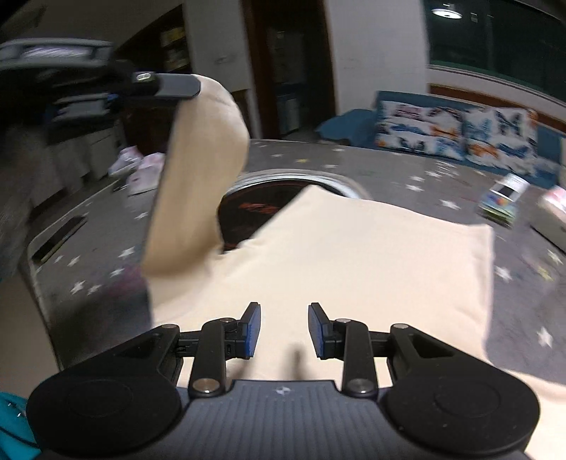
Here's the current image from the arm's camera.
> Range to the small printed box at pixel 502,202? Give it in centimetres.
30.4 cm
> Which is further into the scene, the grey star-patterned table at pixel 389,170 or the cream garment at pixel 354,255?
the grey star-patterned table
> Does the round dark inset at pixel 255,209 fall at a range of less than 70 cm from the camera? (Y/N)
Y
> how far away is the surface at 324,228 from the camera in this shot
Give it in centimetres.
32.0 cm
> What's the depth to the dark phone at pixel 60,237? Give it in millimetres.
412 mm
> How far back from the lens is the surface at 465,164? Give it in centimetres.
129.5 cm
